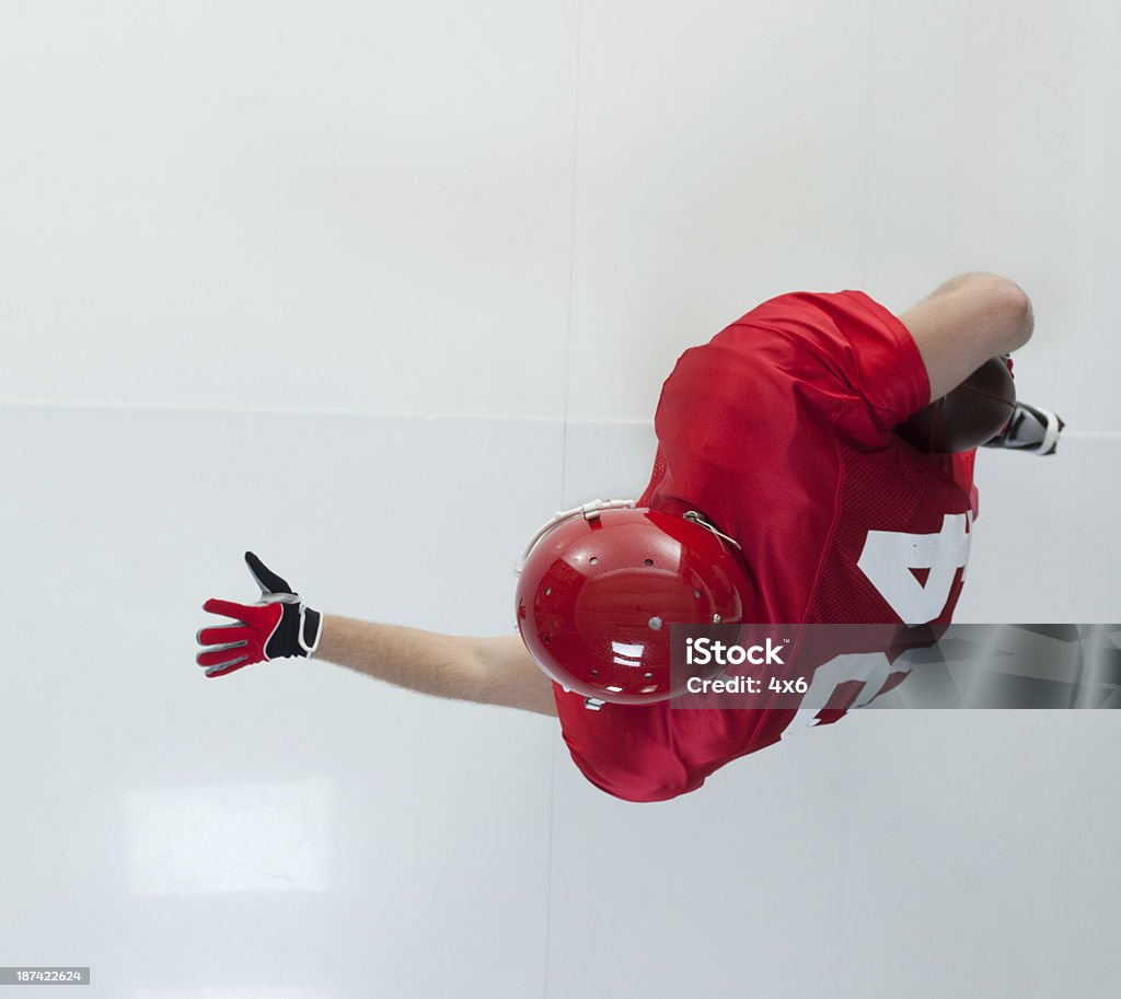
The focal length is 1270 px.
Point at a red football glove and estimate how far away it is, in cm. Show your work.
Position in the image: (259, 626)
Endpoints: (195, 657), (305, 604)
Span in pixels = sqrt((305 - 195)^2 + (657 - 604)^2) = 122 px
Physical span: about 18.2 cm
Distance = focal length * physical span / span in pixels = 1270 * 18.2 / 122 = 189.5 cm
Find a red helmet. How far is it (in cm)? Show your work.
Position in the image: (622, 596)
Endpoints: (521, 636), (739, 552)
Span in pixels = sqrt((739 - 521)^2 + (636 - 552)^2) = 234 px
Physical span: about 29.7 cm
Distance = focal length * physical span / span in pixels = 1270 * 29.7 / 234 = 161.2 cm
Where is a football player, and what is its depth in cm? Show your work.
Position in the image: (720, 535)
Endpoints: (210, 670), (1030, 334)
Span in pixels = sqrt((1030 - 210)^2 + (670 - 334)^2) = 886 px
Physical span: about 117.9 cm
Distance = focal length * physical span / span in pixels = 1270 * 117.9 / 886 = 169.0 cm
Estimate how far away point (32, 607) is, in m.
2.283
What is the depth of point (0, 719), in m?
2.288
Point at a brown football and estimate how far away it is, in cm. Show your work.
Position in the image: (965, 413)
Endpoints: (914, 444), (1013, 381)
Span in pixels = sqrt((1013 - 914)^2 + (444 - 381)^2) = 117 px
Physical span: about 17.2 cm
Distance = focal length * physical span / span in pixels = 1270 * 17.2 / 117 = 186.7 cm
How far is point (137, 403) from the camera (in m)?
2.294
